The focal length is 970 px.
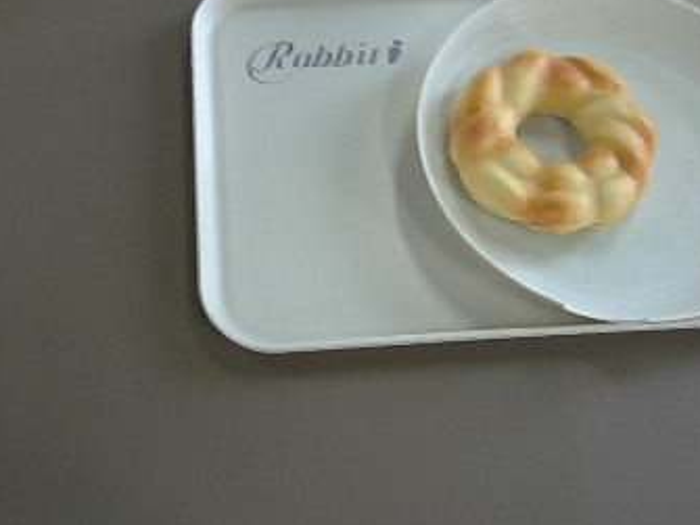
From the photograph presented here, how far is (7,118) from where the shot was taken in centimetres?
51.0

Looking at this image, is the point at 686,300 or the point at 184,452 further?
the point at 686,300

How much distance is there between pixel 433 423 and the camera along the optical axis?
0.449 meters

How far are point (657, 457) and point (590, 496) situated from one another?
0.038 metres

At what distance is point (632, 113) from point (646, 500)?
194mm

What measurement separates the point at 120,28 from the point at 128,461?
24.8cm

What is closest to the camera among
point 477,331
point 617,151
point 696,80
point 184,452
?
point 184,452

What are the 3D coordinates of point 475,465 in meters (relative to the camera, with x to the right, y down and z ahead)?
(0.056, 0.091, 0.441)

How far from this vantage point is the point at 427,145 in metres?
0.496

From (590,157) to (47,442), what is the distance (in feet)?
0.963

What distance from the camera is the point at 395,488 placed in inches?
17.12

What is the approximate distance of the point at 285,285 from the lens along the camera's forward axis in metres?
0.474

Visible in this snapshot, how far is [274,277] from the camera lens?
18.75 inches

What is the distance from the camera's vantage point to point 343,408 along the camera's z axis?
0.449m

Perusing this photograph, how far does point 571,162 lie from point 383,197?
9.7 centimetres

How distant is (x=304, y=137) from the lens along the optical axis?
1.686ft

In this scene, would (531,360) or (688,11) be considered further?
(688,11)

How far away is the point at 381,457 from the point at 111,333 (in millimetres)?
139

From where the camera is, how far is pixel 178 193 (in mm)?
496

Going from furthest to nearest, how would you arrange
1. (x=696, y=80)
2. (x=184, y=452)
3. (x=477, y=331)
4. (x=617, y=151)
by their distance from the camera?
(x=696, y=80), (x=617, y=151), (x=477, y=331), (x=184, y=452)

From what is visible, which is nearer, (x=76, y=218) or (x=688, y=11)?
(x=76, y=218)

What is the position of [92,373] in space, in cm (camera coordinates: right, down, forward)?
(-11.9, 5.1, 45.0)

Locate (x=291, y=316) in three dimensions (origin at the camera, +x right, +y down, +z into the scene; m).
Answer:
(-0.028, 0.026, 0.467)
